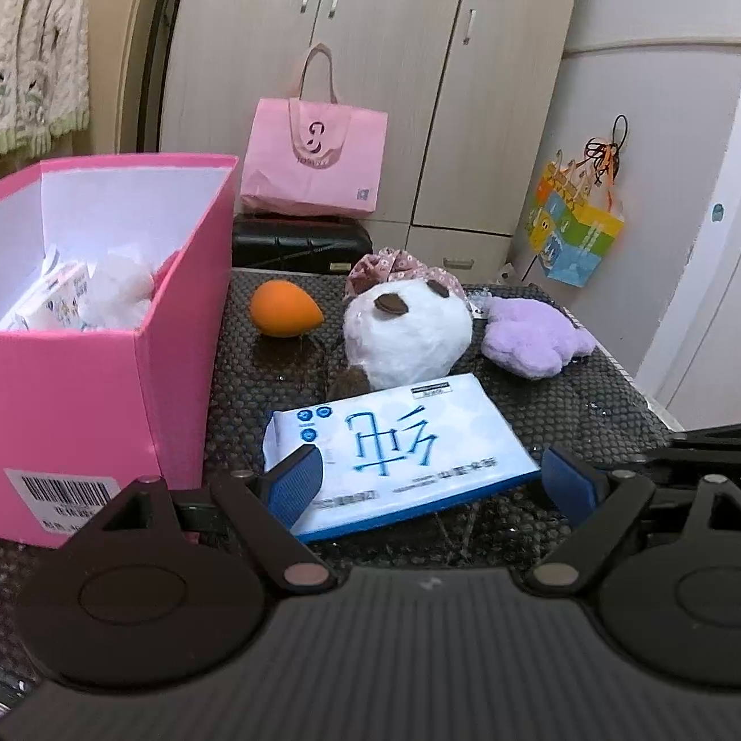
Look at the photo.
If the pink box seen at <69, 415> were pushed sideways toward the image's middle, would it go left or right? Right
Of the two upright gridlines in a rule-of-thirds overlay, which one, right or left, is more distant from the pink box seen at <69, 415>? Right
